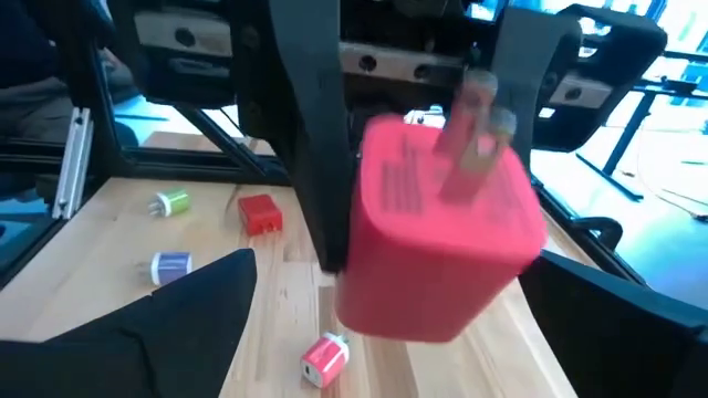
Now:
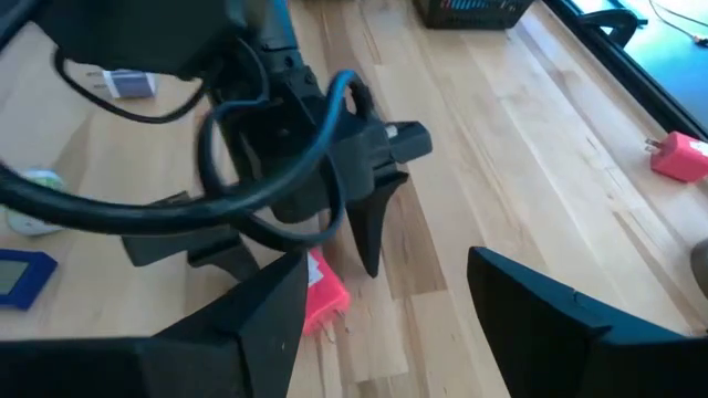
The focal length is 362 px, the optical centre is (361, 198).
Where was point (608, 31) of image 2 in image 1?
[597, 234]
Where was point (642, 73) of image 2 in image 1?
[635, 278]
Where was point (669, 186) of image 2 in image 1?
out of view
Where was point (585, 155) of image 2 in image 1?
hidden
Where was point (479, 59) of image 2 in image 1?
hidden
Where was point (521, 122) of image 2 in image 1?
[523, 325]
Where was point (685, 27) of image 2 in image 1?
[680, 204]
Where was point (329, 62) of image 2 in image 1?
hidden
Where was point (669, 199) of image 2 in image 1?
out of view
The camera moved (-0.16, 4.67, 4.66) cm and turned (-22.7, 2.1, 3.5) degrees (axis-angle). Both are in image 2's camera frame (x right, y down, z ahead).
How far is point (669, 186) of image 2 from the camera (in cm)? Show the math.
Same point in image 1: out of view, so can't triangulate
Depth ≈ 35.4 cm
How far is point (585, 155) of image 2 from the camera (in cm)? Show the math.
Same point in image 1: hidden, so can't triangulate
Depth ≈ 36.8 cm
